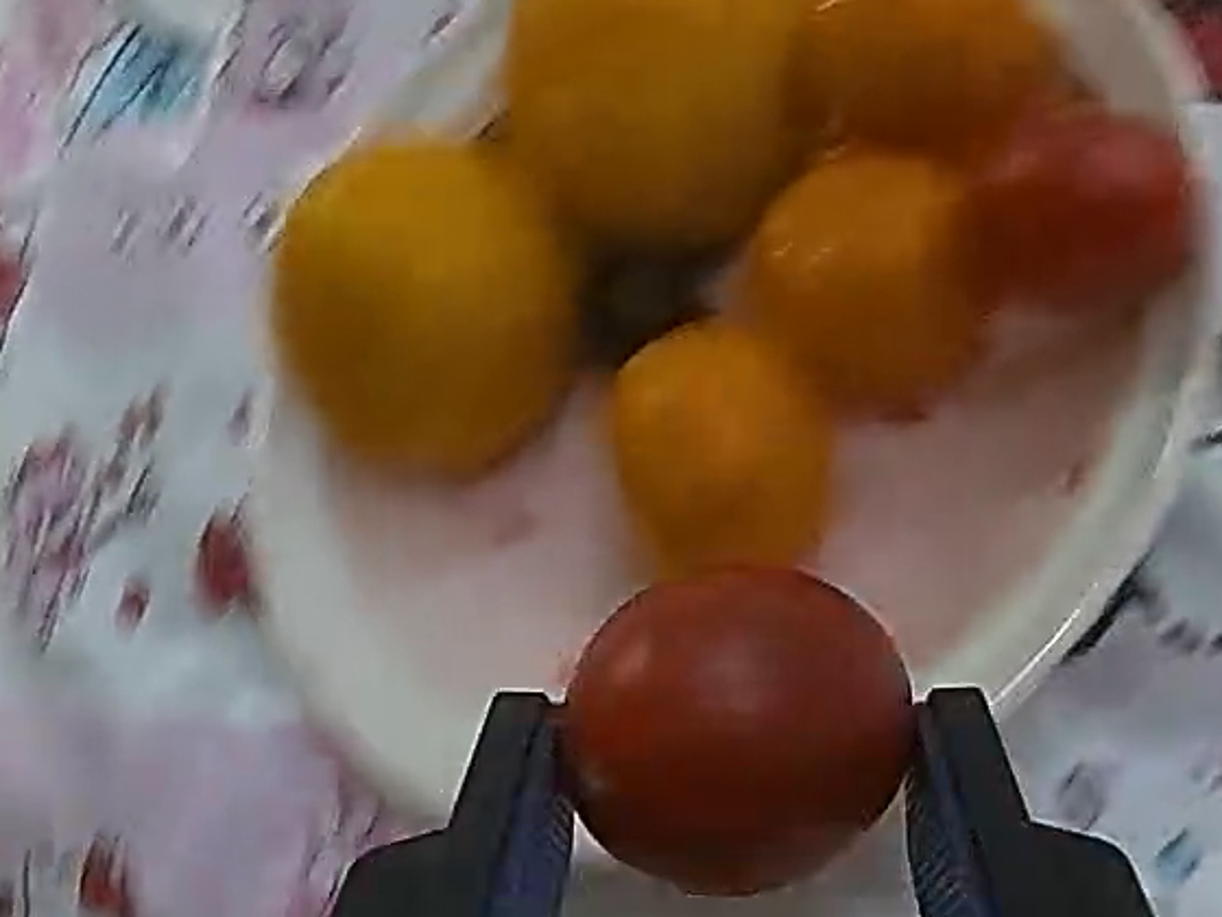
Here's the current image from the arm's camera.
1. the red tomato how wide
31 mm.
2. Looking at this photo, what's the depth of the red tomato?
110 mm.
